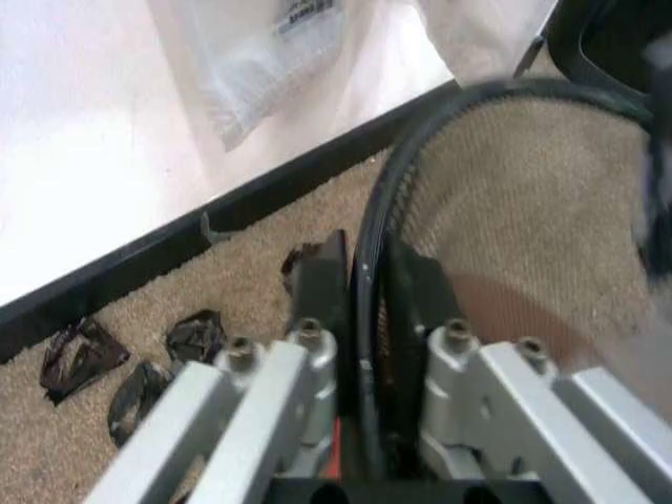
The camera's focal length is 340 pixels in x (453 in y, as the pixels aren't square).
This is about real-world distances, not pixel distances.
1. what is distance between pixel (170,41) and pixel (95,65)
approximately 0.046 m
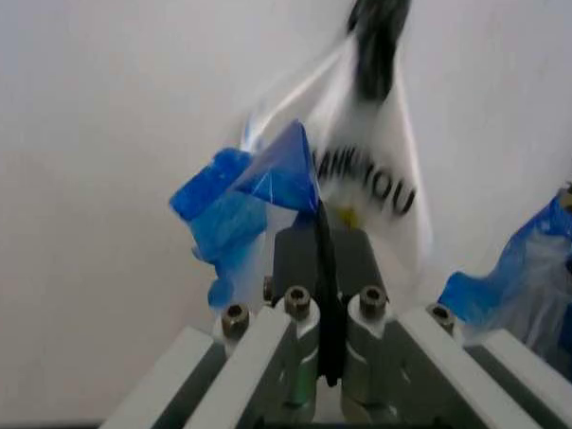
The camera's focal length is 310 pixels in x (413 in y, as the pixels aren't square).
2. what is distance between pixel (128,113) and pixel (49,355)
approximately 0.275 m
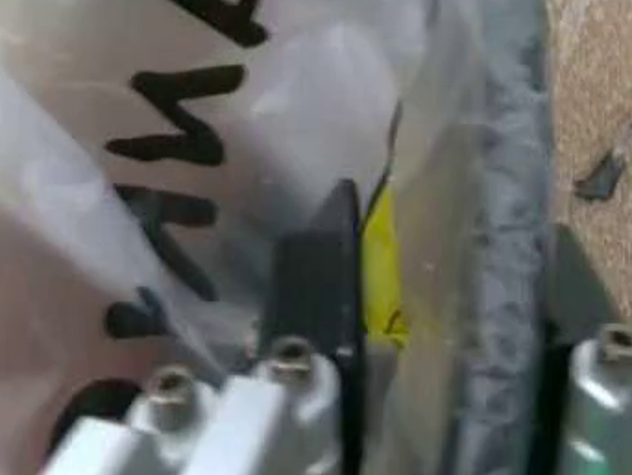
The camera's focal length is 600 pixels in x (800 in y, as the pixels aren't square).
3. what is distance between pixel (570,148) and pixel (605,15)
approximately 0.068 m
